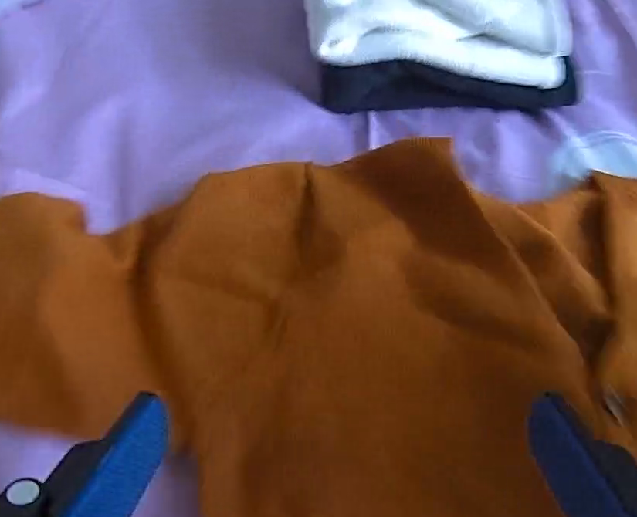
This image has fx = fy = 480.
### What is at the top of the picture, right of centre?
A stack of folded white and dark cloth

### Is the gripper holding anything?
No, its blue-padded fingers are apart and nothing is gripped between them.

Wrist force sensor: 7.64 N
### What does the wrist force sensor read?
7.64 N

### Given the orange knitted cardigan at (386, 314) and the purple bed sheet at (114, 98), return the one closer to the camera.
the orange knitted cardigan

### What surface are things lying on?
They are lying on a light purple sheet.

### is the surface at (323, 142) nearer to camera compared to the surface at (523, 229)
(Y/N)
N

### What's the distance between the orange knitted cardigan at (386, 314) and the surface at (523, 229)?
7.6 cm

